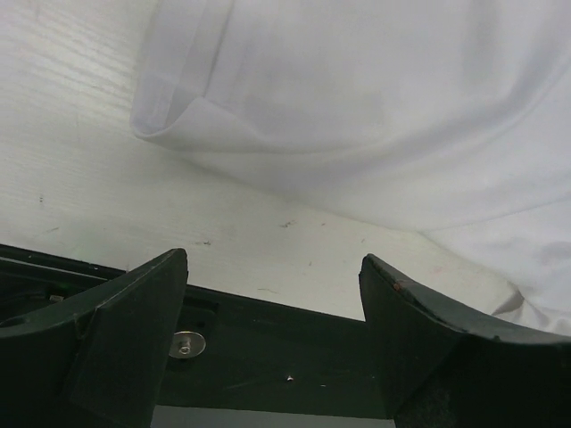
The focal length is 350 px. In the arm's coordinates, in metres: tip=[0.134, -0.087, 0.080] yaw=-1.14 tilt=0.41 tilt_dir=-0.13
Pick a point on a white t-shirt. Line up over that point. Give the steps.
White t-shirt: pixel (411, 115)
Where the gripper would land: (250, 189)
Gap right in the picture ≈ 0.093 m
Gap up in the picture ≈ 0.040 m
Picture right, in the arm's axes = (cos(yaw), sin(yaw)) = (cos(-1.14), sin(-1.14)) = (0.418, -0.909)
Picture up, in the arm's axes = (-sin(yaw), cos(yaw)) = (0.909, 0.418)
Move = gap right * picture right + gap up * picture up = 0.093 * (0.418, -0.909) + 0.040 * (0.909, 0.418) = (0.075, -0.068) m
New position = tip + move = (0.134, -0.087) + (0.075, -0.068) = (0.209, -0.155) m
Length of the move = sqrt(0.075^2 + (-0.068)^2) = 0.101 m
Lined up already (within 0.02 m)? 0.101 >= 0.02, so no
